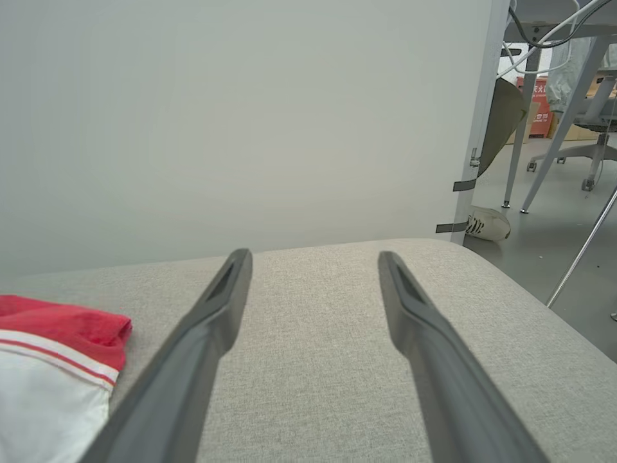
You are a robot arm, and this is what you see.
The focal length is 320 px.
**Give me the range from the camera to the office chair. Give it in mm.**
1622 millimeters.

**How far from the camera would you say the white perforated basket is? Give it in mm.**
I don't see a white perforated basket.

